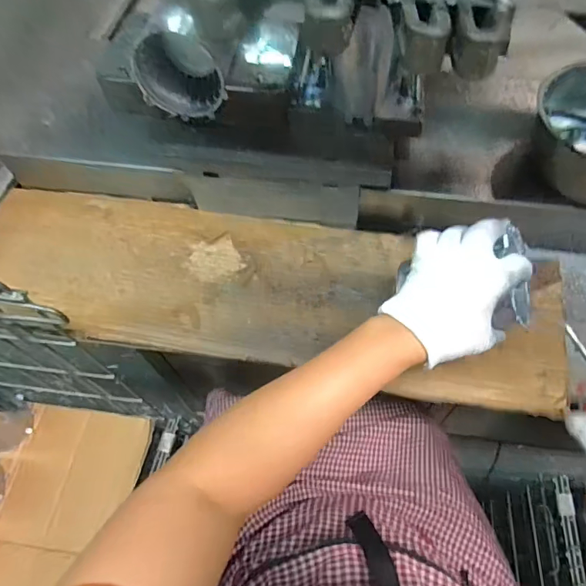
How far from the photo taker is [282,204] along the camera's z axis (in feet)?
1.877

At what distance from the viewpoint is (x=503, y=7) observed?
285mm

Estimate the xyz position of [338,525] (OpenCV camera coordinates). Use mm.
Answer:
(52, 263, 464)

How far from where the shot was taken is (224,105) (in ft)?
1.723

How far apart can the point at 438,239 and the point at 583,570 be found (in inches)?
23.26

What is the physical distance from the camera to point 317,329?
1.657ft

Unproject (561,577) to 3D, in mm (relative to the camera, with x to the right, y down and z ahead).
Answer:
(442, 468, 627)

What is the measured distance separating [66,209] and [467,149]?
1.749ft

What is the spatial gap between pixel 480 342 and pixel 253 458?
22.2cm

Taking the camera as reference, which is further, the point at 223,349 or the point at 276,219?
the point at 276,219

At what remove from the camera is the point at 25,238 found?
61.5 centimetres

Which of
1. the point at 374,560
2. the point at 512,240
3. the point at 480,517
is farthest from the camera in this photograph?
the point at 480,517

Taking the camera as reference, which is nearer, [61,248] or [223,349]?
[223,349]

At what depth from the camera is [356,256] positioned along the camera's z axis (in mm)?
554

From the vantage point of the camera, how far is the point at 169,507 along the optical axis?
0.291 metres

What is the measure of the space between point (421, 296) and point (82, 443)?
637mm

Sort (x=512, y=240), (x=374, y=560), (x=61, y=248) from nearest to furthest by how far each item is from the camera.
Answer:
(x=374, y=560), (x=512, y=240), (x=61, y=248)

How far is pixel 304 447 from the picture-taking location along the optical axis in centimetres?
33.2

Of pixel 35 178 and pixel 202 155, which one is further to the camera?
pixel 35 178

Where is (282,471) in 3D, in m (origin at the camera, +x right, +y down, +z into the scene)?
(-0.007, 0.139, 0.327)

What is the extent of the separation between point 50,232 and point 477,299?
537 mm

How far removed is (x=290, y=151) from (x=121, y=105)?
0.204 metres

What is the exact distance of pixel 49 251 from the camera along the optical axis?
23.53 inches
